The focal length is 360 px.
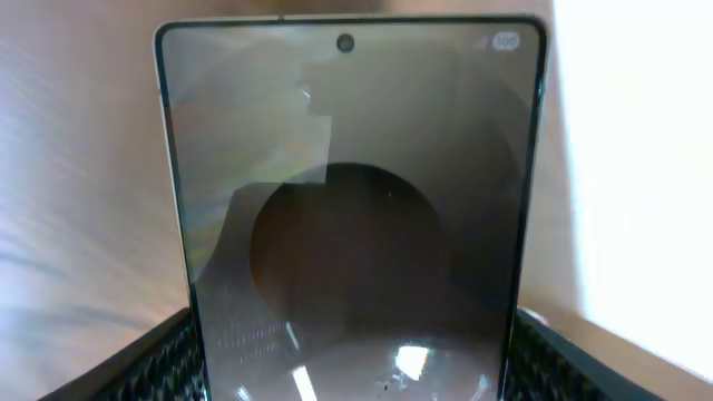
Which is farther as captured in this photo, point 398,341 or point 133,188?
point 133,188

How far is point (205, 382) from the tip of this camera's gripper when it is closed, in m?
0.04

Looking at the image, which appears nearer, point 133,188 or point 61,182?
point 61,182

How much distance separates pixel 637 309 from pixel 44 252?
40.27 inches

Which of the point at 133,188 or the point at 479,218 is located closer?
the point at 479,218

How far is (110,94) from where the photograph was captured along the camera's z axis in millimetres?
204

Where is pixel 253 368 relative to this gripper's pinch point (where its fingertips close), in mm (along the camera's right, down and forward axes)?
(-27, 10, 0)

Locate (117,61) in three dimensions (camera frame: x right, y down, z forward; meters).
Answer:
(-0.136, -0.078, 0.201)

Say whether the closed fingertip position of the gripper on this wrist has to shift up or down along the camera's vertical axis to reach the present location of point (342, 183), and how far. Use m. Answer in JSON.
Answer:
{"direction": "up", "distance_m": 0.038}

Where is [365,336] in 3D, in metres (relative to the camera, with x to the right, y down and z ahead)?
(0.002, 0.033, 0.089)

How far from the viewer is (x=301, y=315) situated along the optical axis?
88 millimetres

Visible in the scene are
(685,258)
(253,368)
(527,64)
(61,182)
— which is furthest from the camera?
(685,258)

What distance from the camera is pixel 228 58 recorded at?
72 mm

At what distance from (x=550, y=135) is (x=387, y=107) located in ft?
1.70

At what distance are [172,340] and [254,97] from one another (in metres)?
0.06

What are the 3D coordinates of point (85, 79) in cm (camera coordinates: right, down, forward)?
(-15.0, -6.6, 19.5)

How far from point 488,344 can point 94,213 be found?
235 mm

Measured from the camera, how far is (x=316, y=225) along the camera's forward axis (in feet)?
0.27

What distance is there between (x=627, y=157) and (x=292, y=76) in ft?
1.97

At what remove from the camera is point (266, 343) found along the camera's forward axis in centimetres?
9.2

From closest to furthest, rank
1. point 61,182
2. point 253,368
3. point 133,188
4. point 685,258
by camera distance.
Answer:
point 253,368 < point 61,182 < point 133,188 < point 685,258

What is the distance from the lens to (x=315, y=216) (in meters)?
0.08

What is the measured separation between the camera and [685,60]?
0.38 metres

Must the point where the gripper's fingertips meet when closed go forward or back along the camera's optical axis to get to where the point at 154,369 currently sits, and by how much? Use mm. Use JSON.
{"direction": "back", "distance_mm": 21}

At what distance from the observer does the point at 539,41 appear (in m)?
0.07

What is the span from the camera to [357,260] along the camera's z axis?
0.271 feet

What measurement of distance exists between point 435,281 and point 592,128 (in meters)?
0.56
